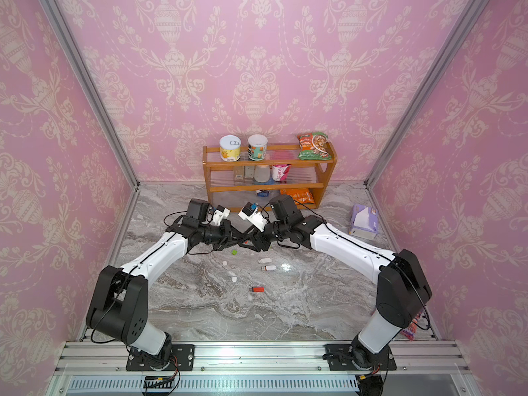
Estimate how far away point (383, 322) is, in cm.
53.9
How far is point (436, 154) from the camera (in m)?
0.87
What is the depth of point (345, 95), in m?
0.91
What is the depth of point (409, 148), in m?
0.99
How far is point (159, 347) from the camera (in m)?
0.63
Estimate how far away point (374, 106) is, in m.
0.95
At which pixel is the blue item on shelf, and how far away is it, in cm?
(263, 193), 112.6 cm
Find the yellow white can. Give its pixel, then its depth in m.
(230, 145), 0.870 m
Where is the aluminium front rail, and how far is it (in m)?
(65, 358), 0.789 m
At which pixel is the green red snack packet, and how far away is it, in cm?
(313, 147), 88.6 cm
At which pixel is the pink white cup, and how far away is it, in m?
(280, 172), 0.980 m
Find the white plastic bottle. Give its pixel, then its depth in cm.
(262, 172), 100.4 cm
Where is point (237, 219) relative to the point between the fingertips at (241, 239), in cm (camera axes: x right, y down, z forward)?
-1.3, -6.9, -6.4
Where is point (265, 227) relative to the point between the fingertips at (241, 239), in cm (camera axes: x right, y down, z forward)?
7.5, -4.7, -7.1
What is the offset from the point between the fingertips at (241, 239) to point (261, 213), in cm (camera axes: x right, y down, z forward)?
6.1, -8.9, -7.8
